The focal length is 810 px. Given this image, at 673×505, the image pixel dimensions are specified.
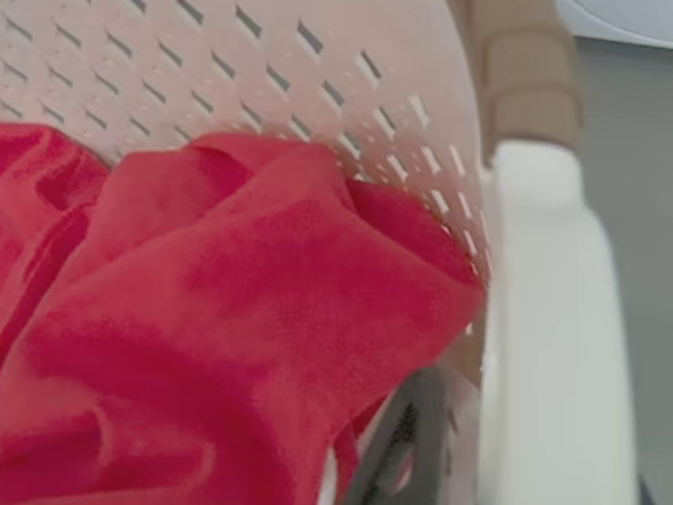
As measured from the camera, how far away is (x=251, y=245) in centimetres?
14.2

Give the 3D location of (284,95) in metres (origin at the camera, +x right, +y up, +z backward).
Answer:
(-0.011, 0.033, -0.181)

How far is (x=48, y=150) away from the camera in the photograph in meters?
0.219

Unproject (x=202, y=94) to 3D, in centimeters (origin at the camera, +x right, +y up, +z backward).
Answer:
(-3.0, 3.6, -19.6)

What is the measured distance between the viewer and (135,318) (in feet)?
0.454

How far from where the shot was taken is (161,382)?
0.453 feet

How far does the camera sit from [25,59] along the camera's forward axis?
21.0cm

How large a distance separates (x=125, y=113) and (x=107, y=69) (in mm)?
12

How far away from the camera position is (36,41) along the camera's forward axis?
0.205 metres

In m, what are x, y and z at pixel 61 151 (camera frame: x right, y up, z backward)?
(-0.068, 0.025, -0.220)

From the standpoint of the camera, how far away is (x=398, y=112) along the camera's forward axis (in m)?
0.158

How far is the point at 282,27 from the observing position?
0.557 ft

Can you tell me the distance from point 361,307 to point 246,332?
1.9 centimetres

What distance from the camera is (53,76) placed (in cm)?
21.1
